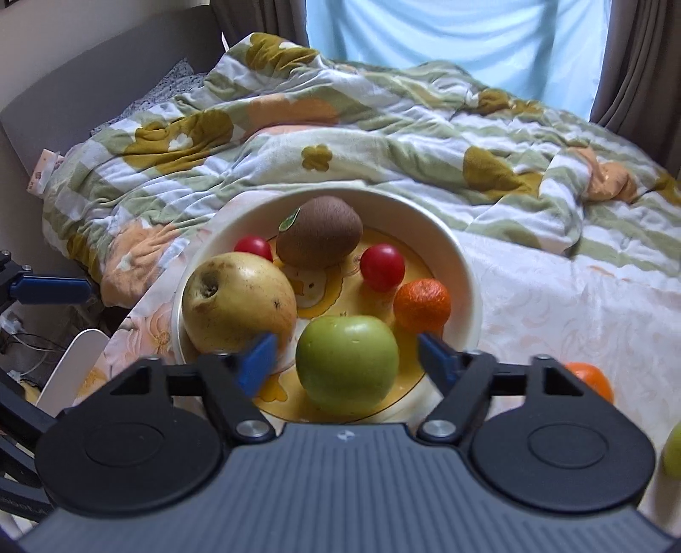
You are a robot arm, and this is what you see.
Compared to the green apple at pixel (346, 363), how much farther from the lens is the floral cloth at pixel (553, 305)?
0.078 m.

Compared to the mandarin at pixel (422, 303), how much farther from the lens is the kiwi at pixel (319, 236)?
0.032 m.

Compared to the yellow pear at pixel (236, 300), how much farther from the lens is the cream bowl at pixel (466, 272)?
0.036 m.

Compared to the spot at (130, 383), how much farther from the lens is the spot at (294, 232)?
0.139 m.

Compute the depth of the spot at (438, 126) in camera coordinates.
0.634 m.

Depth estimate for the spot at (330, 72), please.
0.697 m.

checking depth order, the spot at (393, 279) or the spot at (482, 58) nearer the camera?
The spot at (393, 279).

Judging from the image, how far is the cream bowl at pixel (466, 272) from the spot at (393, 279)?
0.046 m.

